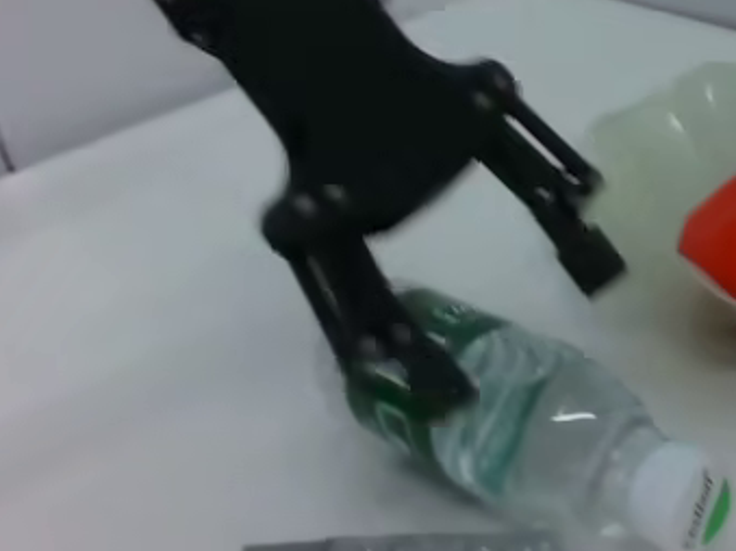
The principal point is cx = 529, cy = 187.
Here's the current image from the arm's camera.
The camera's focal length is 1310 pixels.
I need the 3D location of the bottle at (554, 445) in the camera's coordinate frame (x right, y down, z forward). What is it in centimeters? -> (0.8, 8.2, 41.9)
